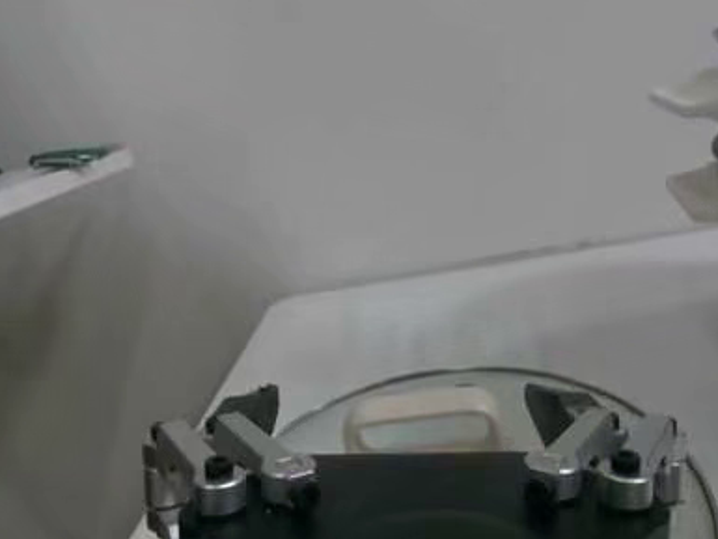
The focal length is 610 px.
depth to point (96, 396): 83.1cm
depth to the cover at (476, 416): 32.4cm
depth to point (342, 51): 64.2cm
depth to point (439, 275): 69.6cm
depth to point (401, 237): 70.4cm
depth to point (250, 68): 66.1cm
